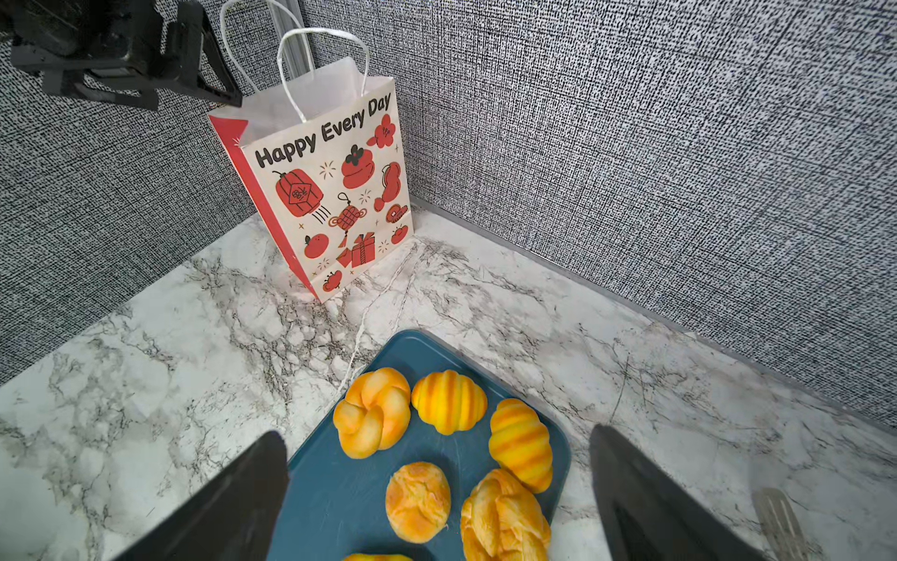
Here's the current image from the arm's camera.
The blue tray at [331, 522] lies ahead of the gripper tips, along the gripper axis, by 0.13 metres.
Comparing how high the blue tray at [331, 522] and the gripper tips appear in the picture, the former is lower.
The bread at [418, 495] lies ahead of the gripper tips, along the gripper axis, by 0.13 metres.
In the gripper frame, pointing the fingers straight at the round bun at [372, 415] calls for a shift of 0.08 metres to the left and 0.22 metres down.
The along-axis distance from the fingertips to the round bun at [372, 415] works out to 0.20 metres.
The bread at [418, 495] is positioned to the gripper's left.
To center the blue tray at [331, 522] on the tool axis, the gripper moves 0.12 metres to the left and 0.29 metres down.
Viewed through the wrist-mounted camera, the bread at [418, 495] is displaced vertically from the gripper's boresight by 0.24 metres down.
